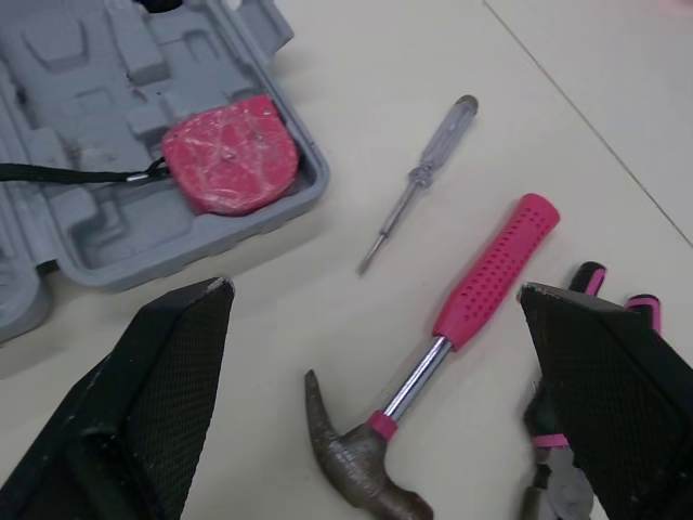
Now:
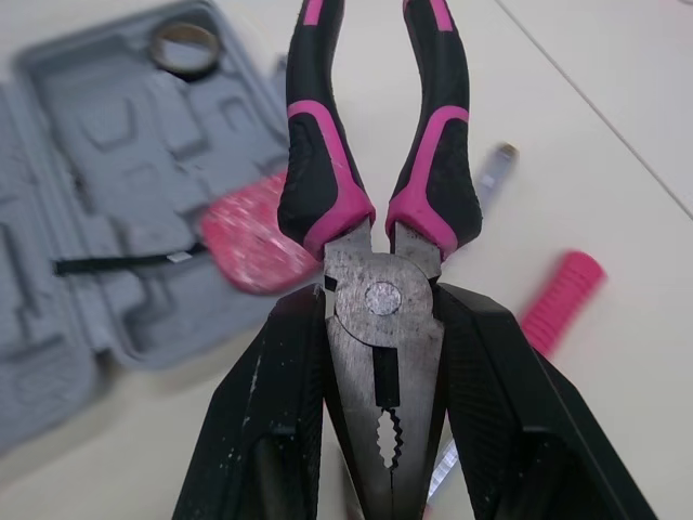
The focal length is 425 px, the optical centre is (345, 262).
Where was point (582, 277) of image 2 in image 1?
[540, 217]
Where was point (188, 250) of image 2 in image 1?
[146, 171]
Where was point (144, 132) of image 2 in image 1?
[99, 55]
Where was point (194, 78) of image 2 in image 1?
[156, 6]
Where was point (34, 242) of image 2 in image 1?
out of view
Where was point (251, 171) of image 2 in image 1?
[217, 97]
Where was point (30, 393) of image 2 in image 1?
out of view
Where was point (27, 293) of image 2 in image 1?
out of view
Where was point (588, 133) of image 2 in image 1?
[541, 95]
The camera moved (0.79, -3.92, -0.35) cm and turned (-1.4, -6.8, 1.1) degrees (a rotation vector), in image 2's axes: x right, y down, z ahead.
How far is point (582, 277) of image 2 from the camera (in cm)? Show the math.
Same point in image 1: (540, 217)
Lens distortion: small
Corrected for the turn = (540, 217) rotated by (1.4, 6.8, -1.1) degrees = (605, 199)
Shift in y = 199 - 277 = -78 px
Pixels from centre = 199 - 262 = -63 px
Depth = (focal length · move down - pixels from centre · move ahead) / shift = (425 · (-3.92) - (-63) · (-0.35)) / (-78) = (-1666 - 22.05) / (-78) = -1688.05 / (-78) = 21.6 cm
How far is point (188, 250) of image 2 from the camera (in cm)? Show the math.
Same point in image 1: (146, 171)
Lens distortion: small
Corrected for the turn = (146, 171) rotated by (1.4, 6.8, -1.1) degrees = (202, 168)
Shift in y = 168 - 250 = -82 px
Pixels from centre = 168 - 262 = -94 px
Depth = (focal length · move down - pixels from centre · move ahead) / shift = (425 · (-3.92) - (-94) · (-0.35)) / (-82) = (-1666 - 32.9) / (-82) = -1698.9 / (-82) = 20.7 cm
